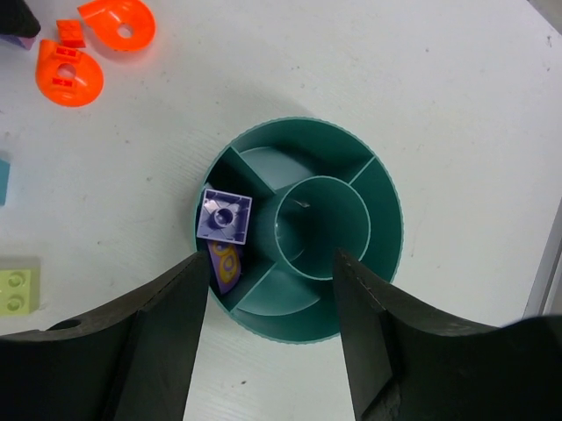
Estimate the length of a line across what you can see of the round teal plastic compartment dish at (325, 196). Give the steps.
Real size ≈ 15.0 cm
Edges: (289, 117), (319, 340)
Size in pixels = √((319 − 289)² + (340 − 117)²) = 225 px
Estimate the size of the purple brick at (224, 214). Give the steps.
Real size ≈ 3.1 cm
Edges: (220, 240), (228, 193)
Size in pixels = √((228 − 220)² + (240 − 193)²) = 48 px
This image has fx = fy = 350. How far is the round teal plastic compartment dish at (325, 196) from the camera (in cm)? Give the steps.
Distance = focal length × real size ÷ size in pixels = 350 × 15.0 ÷ 225 = 23.3 cm
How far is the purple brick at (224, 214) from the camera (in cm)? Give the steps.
Distance = focal length × real size ÷ size in pixels = 350 × 3.1 ÷ 48 = 22.6 cm
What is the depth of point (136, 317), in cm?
8.0
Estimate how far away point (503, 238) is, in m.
0.413
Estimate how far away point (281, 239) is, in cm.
29.6
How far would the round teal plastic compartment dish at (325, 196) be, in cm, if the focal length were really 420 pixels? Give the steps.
Distance = focal length × real size ÷ size in pixels = 420 × 15.0 ÷ 225 = 28.0 cm
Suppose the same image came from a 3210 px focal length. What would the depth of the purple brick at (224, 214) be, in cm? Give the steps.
Distance = focal length × real size ÷ size in pixels = 3210 × 3.1 ÷ 48 = 207.3 cm
